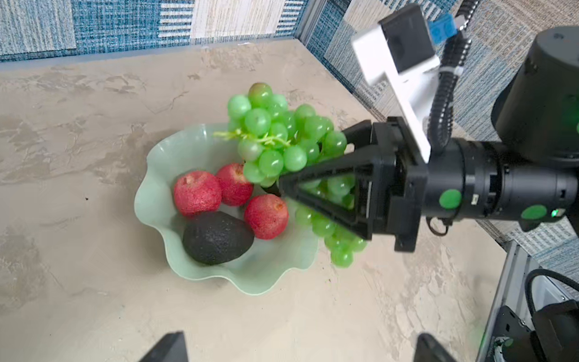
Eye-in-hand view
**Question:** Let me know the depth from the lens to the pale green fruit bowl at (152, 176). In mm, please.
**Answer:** 344 millimeters

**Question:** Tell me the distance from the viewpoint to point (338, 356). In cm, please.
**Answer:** 37.3 centimeters

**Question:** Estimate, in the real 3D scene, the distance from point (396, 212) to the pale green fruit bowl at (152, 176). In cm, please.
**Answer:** 26.6 centimeters

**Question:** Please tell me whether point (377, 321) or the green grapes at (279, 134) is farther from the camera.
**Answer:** Point (377, 321)

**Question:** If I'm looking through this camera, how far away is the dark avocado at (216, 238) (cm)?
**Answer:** 32.9 centimeters

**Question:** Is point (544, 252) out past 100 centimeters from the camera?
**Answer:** No

